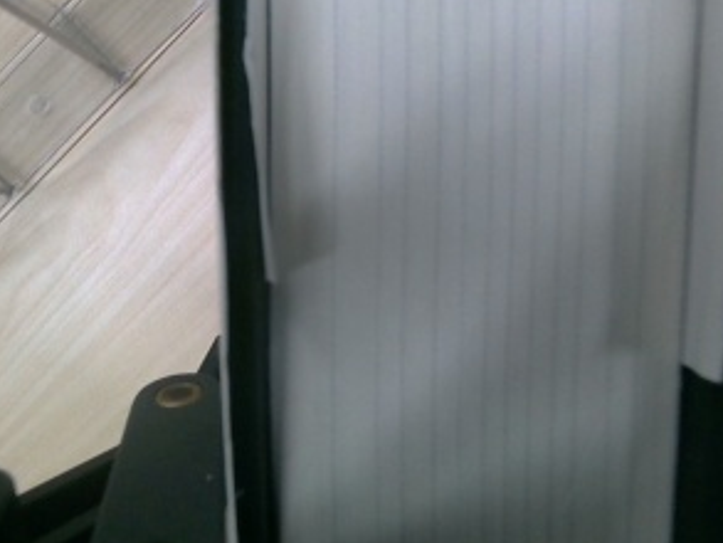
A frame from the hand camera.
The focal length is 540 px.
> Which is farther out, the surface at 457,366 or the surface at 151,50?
My answer is the surface at 151,50.
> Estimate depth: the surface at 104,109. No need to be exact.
I'd say 27 cm.
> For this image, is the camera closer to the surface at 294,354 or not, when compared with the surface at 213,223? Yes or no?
Yes
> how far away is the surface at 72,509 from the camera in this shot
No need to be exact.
About 7 cm from the camera.
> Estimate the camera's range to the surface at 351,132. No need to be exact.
It's roughly 6 cm from the lens.
